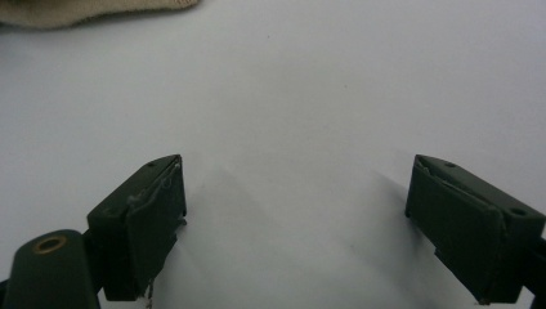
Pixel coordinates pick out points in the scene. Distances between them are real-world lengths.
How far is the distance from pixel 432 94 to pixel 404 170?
51mm

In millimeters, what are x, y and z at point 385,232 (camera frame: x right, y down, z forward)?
(42, 28, 102)

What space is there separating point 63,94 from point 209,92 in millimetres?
71

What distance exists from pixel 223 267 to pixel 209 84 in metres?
0.085

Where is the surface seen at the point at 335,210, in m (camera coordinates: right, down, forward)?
(0.026, 0.022, 0.113)

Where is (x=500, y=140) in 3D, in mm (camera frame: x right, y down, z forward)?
(103, -6, 125)

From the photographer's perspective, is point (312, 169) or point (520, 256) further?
point (312, 169)

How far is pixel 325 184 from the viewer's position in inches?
4.62

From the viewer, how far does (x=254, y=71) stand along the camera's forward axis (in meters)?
0.141

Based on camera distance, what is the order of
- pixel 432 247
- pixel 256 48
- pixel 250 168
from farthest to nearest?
pixel 256 48 > pixel 250 168 > pixel 432 247

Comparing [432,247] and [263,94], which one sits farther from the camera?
[263,94]

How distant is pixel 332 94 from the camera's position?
0.136 metres

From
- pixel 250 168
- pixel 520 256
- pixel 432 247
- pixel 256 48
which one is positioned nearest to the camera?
pixel 520 256

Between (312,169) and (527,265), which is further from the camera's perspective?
(312,169)

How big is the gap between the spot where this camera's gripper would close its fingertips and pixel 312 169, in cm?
1.1

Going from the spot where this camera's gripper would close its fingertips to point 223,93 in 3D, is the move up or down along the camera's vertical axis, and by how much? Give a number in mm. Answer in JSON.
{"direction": "up", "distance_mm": 38}

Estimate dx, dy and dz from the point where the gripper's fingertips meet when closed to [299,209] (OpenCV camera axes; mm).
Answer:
(2, 14, 0)

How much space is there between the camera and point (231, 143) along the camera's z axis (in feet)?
0.407

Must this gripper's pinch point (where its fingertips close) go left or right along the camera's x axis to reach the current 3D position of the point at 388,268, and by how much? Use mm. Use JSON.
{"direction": "right", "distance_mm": 35}

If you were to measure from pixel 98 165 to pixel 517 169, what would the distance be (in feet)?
0.567

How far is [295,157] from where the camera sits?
4.80 inches

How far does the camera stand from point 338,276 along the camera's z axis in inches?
4.06

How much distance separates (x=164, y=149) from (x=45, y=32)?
111mm

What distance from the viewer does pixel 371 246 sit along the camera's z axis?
0.353 ft

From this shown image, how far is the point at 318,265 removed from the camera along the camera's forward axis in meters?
0.104

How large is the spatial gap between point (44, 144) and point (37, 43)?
0.214 feet

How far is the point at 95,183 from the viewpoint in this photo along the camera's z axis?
10.3 centimetres
